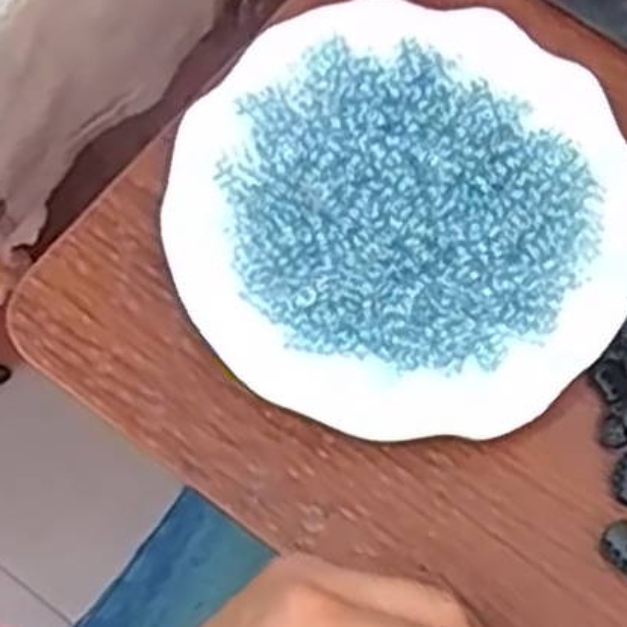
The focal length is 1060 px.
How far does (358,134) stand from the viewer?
0.430 meters

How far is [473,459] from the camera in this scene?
40.8 cm

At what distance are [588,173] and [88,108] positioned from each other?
0.316 metres

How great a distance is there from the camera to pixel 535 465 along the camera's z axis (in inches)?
15.87

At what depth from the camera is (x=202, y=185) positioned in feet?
1.405

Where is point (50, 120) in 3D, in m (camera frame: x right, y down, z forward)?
(-0.140, -0.103, 0.599)

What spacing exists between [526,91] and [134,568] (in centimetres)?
29.0

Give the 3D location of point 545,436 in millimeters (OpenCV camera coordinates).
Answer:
(91, 48, 405)

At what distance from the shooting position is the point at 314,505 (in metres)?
0.410

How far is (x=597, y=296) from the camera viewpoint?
15.86 inches

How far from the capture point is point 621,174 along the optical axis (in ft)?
1.379

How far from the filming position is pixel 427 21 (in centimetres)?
44.9

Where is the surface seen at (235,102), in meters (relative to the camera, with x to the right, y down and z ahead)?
(-0.030, -0.084, 0.440)

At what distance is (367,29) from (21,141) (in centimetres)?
22.5

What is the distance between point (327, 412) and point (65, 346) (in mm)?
112

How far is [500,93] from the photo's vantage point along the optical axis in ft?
1.451
